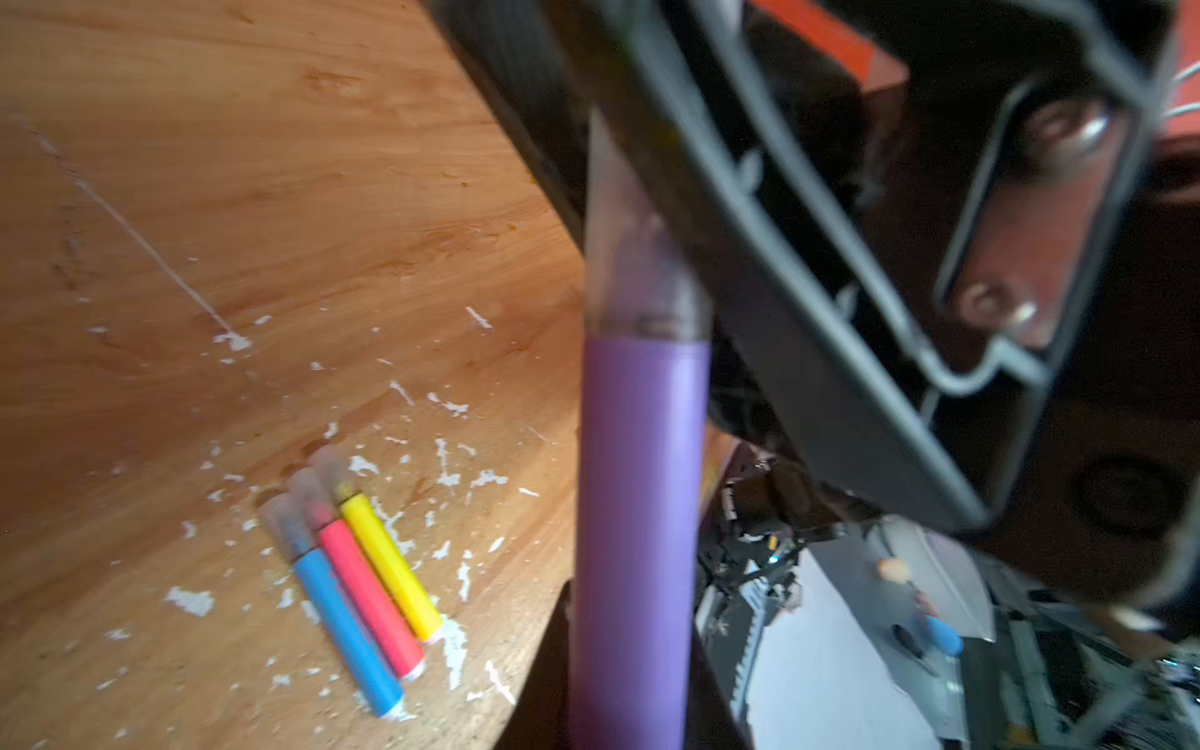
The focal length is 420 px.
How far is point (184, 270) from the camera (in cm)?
26.7
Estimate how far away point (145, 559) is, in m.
0.208
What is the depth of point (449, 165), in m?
0.460
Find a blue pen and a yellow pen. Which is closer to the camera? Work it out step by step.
Blue pen: at (377, 680), depth ≈ 23.4 cm
Yellow pen: at (394, 571), depth ≈ 26.1 cm
Comparison: 23.4 < 26.1
Closer to the camera: blue pen
